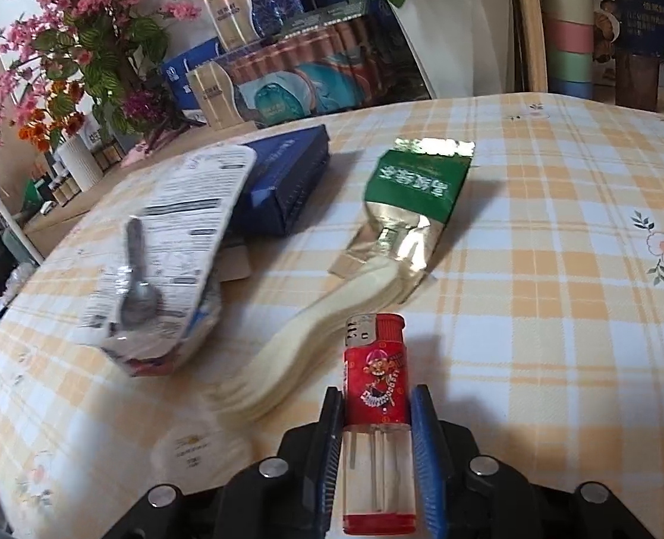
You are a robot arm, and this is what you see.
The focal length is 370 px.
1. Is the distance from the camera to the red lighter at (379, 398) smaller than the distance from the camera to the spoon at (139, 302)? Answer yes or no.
yes
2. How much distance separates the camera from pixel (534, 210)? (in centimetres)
approx. 20.9 cm
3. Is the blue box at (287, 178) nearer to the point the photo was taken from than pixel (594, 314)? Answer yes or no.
no
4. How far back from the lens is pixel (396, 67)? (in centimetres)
approx. 58.0 cm
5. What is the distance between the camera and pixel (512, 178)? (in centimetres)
approx. 24.3 cm
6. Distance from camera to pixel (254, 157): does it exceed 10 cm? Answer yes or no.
yes
